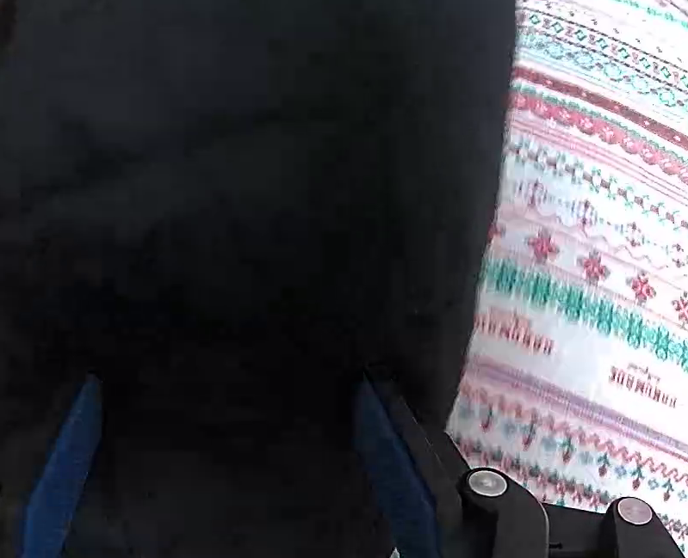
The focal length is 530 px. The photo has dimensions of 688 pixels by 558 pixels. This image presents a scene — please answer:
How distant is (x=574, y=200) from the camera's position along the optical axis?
253 mm

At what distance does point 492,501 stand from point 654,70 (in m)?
0.338

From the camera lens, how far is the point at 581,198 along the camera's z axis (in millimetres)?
253

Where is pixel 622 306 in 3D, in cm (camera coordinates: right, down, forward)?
(13.7, 1.6, 23.2)

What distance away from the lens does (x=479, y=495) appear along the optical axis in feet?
0.262

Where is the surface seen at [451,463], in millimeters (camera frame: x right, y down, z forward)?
(20, 32, 89)

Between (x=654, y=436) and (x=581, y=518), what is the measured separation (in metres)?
0.165

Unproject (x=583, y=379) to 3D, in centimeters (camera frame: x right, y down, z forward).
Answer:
(11.0, 4.6, 22.0)

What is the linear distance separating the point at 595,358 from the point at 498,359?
0.158 ft

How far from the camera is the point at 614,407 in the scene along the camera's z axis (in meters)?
0.213

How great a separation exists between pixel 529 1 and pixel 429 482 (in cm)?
36.1

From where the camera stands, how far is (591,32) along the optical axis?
31.5cm

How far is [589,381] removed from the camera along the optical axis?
0.219 metres

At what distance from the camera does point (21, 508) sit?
64 mm

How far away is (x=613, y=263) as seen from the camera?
241 mm

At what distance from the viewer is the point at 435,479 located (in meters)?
0.085
